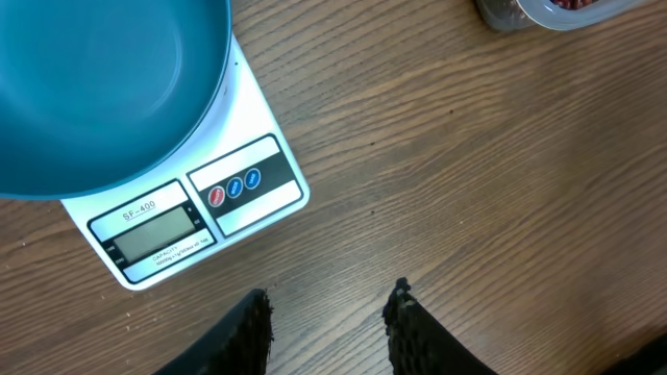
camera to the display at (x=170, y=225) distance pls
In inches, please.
9.5 inches.
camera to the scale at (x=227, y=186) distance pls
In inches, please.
9.6 inches.
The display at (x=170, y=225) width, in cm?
2.0 centimetres.
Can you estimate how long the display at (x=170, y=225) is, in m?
0.051 metres.
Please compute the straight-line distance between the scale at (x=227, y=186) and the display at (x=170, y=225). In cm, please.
4.9 centimetres.
